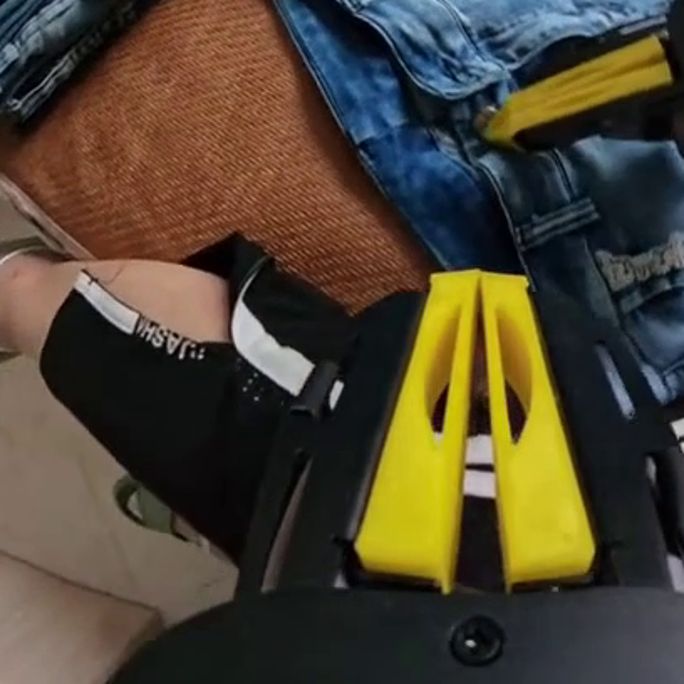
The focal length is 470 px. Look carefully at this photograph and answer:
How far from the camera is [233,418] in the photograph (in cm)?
41.2

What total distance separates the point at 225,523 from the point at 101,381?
0.18 metres

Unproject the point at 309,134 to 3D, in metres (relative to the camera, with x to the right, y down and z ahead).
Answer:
(-0.045, -0.225, 0.499)

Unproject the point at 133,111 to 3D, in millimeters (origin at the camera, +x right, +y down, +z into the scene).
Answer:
(-275, -267, 530)

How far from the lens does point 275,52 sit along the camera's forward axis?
0.50 meters

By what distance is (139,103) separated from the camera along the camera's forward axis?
0.53 meters

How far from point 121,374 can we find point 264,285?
0.546 feet

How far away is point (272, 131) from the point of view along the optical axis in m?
0.51

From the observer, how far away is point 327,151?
1.629 feet

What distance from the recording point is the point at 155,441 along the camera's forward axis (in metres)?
0.43

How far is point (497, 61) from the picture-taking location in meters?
0.44

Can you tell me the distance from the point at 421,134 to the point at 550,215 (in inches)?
6.40

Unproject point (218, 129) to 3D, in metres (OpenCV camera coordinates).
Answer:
(-0.154, -0.236, 0.518)

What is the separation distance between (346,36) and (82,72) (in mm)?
365

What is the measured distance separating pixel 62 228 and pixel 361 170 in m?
0.41

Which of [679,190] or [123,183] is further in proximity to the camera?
[123,183]

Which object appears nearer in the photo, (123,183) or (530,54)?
(530,54)

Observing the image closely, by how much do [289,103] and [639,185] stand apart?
0.41 m

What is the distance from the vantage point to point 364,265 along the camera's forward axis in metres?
0.50

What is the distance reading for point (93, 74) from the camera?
53.8cm
